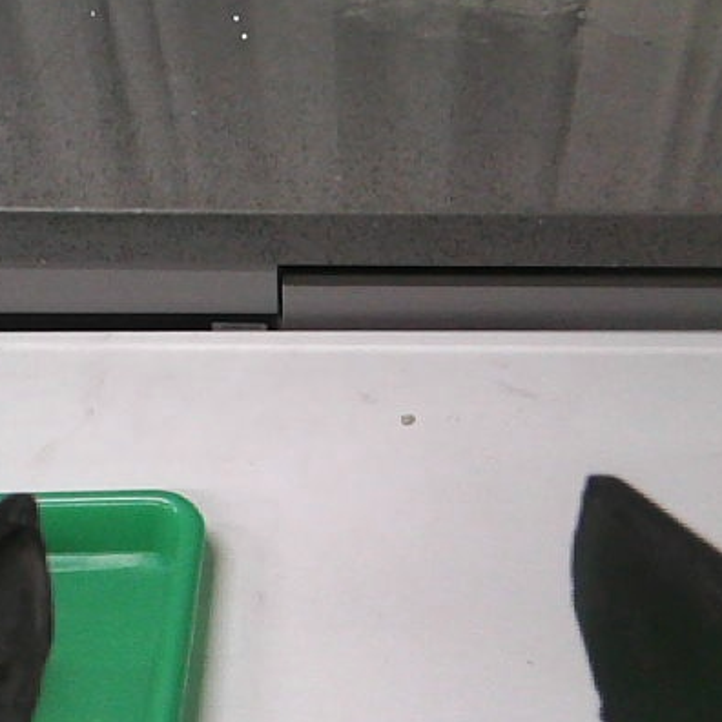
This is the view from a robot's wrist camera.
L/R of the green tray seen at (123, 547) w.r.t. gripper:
Left
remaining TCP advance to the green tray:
0.291m
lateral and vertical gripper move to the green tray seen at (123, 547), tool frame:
0.097m left, 0.207m down
